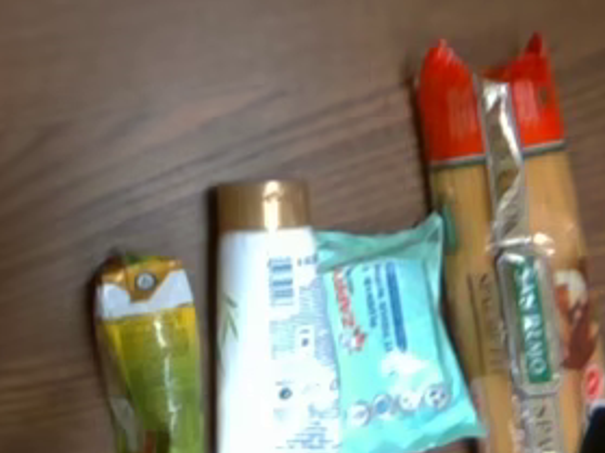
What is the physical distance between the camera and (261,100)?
0.399 meters

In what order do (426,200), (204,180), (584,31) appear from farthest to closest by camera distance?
(584,31) → (426,200) → (204,180)

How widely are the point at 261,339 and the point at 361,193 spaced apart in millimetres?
110

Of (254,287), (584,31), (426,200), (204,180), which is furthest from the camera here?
(584,31)

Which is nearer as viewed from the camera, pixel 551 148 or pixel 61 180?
pixel 61 180

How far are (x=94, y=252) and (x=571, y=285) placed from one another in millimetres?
258

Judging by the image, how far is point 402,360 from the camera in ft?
1.296

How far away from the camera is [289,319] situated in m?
0.358

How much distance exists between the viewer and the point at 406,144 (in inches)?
16.71

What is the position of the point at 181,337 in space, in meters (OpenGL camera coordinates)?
(-0.058, -0.052, -0.333)

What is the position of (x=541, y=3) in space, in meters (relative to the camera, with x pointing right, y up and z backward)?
(0.144, 0.138, -0.451)

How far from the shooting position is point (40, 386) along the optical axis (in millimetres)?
363

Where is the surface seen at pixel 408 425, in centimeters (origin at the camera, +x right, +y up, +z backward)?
(5.6, -10.8, -40.1)

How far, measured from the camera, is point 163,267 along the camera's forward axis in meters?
0.332

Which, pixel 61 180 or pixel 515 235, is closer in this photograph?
pixel 61 180

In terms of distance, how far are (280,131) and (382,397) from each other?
6.17 inches

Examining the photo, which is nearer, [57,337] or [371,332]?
[57,337]

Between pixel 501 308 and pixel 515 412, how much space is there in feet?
0.183

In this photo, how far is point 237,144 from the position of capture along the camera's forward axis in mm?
395

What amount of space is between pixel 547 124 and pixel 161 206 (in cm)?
21.5

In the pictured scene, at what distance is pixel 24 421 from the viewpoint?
0.360 meters

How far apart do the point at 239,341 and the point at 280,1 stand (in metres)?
0.194

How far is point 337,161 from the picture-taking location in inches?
16.23
